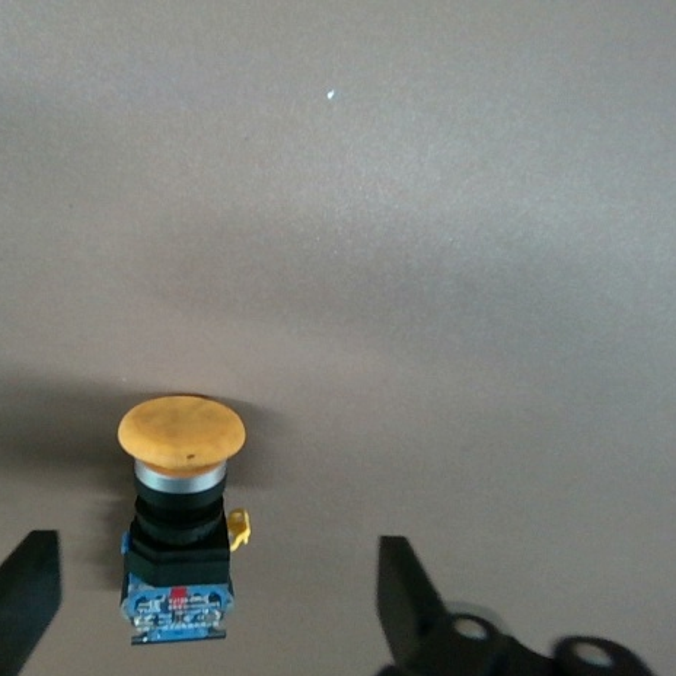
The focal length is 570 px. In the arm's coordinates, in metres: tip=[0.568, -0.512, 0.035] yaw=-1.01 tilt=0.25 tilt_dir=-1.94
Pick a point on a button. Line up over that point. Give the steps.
Button: pixel (181, 533)
Going straight down, the gripper lands at: (215, 539)
Gap right in the image: about -0.010 m
Gap up in the image: about 0.004 m
Image right, in the arm's axes = (cos(yaw), sin(yaw)) = (cos(-1.01), sin(-1.01)) = (0.532, -0.847)
Image up, in the arm's axes = (-sin(yaw), cos(yaw)) = (0.847, 0.532)
Move = gap right * image right + gap up * image up = -0.010 * (0.532, -0.847) + 0.004 * (0.847, 0.532) = (-0.002, 0.011) m
Target = tip + move = (0.568, -0.512) + (-0.002, 0.011) = (0.566, -0.501) m
Distance to move = sqrt((-0.002)^2 + 0.011^2) = 0.011 m
Lined up already (within 0.02 m)? 0.011 < 0.02, so yes
